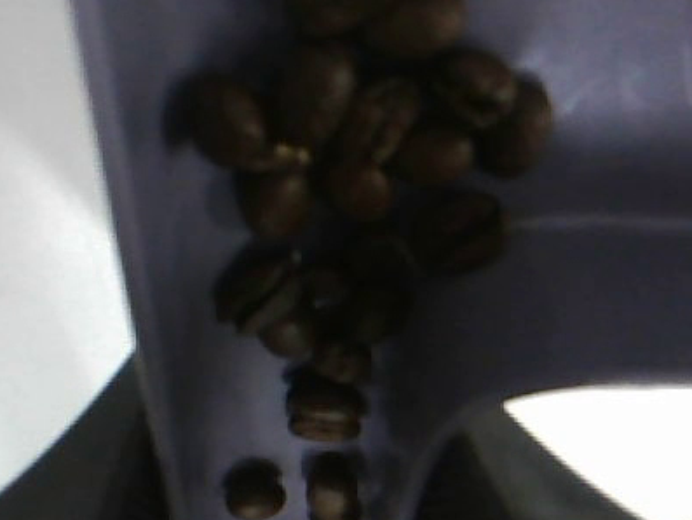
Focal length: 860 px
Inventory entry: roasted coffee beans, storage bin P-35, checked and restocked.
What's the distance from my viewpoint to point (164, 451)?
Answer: It's roughly 100 millimeters from the lens.
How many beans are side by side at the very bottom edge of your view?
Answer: Two
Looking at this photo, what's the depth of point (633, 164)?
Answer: Roughly 117 millimeters from the viewpoint.
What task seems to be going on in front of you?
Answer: Scooping or pouring coffee beans
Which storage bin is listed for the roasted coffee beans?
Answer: P-35
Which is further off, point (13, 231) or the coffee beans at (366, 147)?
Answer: The more distant is point (13, 231).
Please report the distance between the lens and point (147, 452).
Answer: Looks like 93 millimeters.
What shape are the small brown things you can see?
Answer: They are rounded ovals, some with a crease along the middle.
